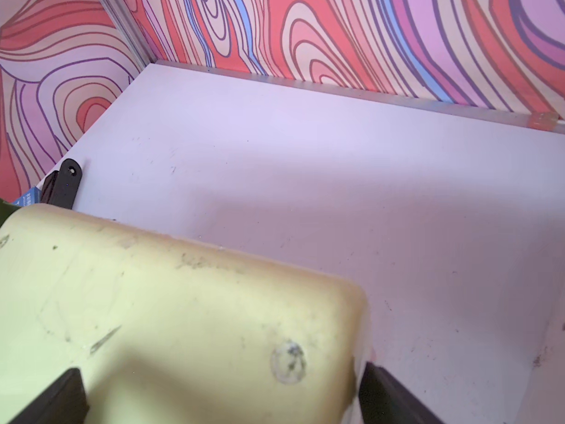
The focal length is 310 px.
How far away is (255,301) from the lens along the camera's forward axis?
93 millimetres

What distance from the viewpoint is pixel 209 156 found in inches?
19.02

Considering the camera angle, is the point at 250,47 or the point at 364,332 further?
the point at 250,47

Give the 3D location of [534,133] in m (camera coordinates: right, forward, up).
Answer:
(0.261, 0.381, 0.078)

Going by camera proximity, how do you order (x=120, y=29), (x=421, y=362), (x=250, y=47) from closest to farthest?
(x=421, y=362) → (x=250, y=47) → (x=120, y=29)

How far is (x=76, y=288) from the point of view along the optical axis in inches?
4.22

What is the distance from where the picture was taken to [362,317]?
3.71 inches

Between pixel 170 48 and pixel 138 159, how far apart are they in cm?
29.1

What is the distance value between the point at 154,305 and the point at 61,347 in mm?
38

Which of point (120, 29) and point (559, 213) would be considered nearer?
point (559, 213)

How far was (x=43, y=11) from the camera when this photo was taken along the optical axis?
53.5 centimetres

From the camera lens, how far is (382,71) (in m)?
0.45

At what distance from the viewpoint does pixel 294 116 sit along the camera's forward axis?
1.587 ft

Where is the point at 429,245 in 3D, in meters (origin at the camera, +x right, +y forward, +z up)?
(0.141, 0.338, -0.031)

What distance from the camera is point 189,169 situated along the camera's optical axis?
0.48 metres

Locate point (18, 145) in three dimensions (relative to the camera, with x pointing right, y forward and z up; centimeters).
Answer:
(-56.0, 56.7, 13.2)

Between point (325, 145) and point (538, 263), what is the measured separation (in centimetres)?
24.1

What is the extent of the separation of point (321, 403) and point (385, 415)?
20 mm

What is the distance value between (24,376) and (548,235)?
15.55 inches

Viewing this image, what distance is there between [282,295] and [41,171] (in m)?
0.77

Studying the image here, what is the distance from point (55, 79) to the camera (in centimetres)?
58.8

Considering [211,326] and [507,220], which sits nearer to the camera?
[211,326]

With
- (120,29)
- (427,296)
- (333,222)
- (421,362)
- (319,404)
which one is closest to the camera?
(319,404)
